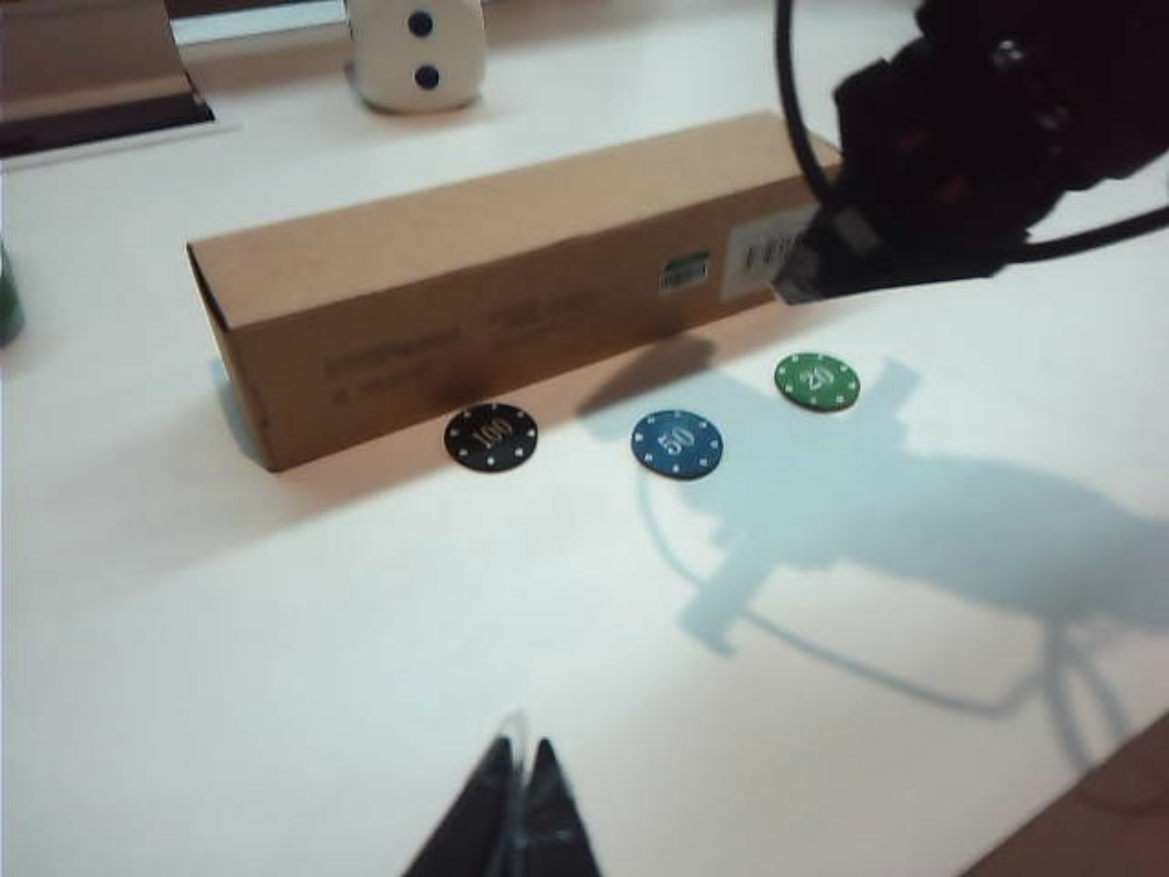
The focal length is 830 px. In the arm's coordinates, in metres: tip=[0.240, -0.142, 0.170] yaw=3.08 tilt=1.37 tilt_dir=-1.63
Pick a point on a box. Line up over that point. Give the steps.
Box: pixel (375, 318)
Spot straight below the gripper: below the image
Offset right in the image ≈ -0.077 m
Offset up in the image ≈ 0.215 m
Image right, in the arm's axes = (cos(yaw), sin(yaw)) = (cos(3.08), sin(3.08)) = (-0.998, 0.062)
Image up, in the arm's axes = (-sin(yaw), cos(yaw)) = (-0.062, -0.998)
Move = offset right · image right + offset up · image up = -0.077 · (-0.998, 0.062) + 0.215 · (-0.062, -0.998) = (0.064, -0.219) m
New position = tip + move = (0.240, -0.142) + (0.064, -0.219) = (0.304, -0.361) m
Length of the move = √(0.064² + (-0.219)²) = 0.228 m
Lined up before the move (within 0.02 m)? 0.228 ≥ 0.02, so no
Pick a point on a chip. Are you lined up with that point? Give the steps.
Chip: pixel (676, 443)
Spot straight below the gripper: below the image
Offset right in the image ≈ 0.038 m
Offset up in the image ≈ 0.216 m
Image right, in the arm's axes = (cos(yaw), sin(yaw)) = (cos(3.08), sin(3.08)) = (-0.998, 0.062)
Image up, in the arm's axes = (-sin(yaw), cos(yaw)) = (-0.062, -0.998)
Move = offset right · image right + offset up · image up = 0.038 · (-0.998, 0.062) + 0.216 · (-0.062, -0.998) = (-0.051, -0.213) m
New position = tip + move = (0.240, -0.142) + (-0.051, -0.213) = (0.189, -0.355) m
Length of the move = √((-0.051)² + (-0.213)²) = 0.219 m
Lined up (within 0.02 m)? 0.219 ≥ 0.02, so no
